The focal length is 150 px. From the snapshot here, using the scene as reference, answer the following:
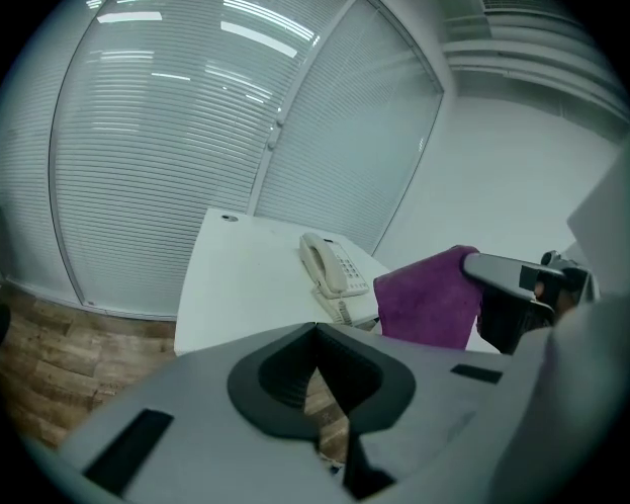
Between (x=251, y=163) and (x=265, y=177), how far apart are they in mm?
91

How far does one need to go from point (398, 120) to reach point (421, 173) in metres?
0.450

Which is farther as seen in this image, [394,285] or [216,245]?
[216,245]

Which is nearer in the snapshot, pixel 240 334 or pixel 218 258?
pixel 240 334

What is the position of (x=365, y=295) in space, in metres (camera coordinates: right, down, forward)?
(0.147, 0.126, 0.423)

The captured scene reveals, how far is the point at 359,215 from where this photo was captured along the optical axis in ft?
3.379

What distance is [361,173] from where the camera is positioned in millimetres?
851

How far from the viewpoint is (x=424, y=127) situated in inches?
32.45

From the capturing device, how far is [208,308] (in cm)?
21.6

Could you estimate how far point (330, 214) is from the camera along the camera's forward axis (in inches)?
36.08

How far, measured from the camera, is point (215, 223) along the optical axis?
1.591 ft

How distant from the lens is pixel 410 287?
0.152 meters

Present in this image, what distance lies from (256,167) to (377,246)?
1.138 metres

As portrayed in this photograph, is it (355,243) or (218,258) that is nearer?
(218,258)

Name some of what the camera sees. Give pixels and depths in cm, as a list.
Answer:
- cloth (427, 300): 13.8 cm

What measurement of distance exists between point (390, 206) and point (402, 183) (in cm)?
21.5

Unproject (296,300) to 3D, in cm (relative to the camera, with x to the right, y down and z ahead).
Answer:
(-3.9, 10.3, 31.7)

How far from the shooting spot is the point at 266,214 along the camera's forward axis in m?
0.741
